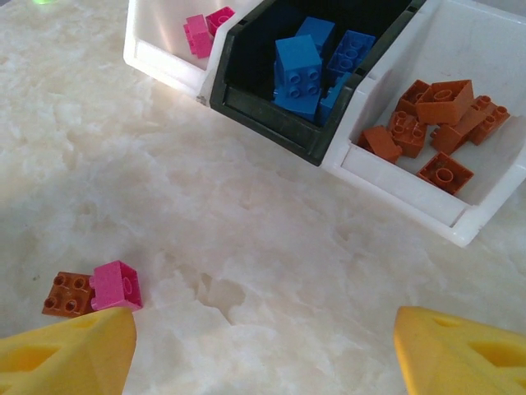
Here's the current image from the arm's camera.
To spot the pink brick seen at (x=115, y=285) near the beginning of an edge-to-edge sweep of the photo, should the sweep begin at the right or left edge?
Left
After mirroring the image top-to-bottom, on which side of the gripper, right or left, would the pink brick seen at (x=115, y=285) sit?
Left
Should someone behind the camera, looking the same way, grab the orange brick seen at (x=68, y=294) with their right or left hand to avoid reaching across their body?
Left
